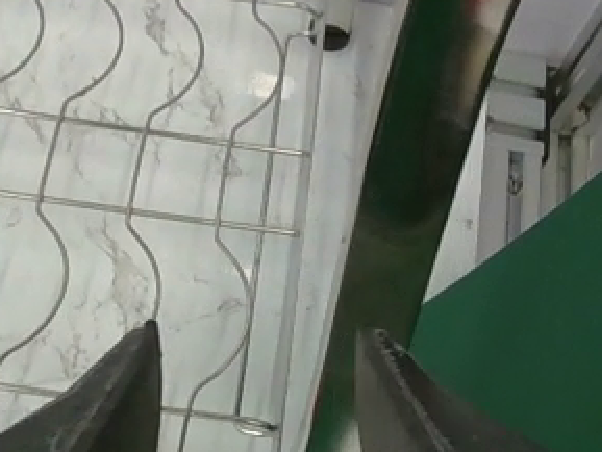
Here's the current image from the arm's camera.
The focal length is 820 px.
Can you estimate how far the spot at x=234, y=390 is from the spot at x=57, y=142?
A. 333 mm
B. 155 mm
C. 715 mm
B

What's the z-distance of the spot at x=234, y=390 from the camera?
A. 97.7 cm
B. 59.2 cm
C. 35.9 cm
C

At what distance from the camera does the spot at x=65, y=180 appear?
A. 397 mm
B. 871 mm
A

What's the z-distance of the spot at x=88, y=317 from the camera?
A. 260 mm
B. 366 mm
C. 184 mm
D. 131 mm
B

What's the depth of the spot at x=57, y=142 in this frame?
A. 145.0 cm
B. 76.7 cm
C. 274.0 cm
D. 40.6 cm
D

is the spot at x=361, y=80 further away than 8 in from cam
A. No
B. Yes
B

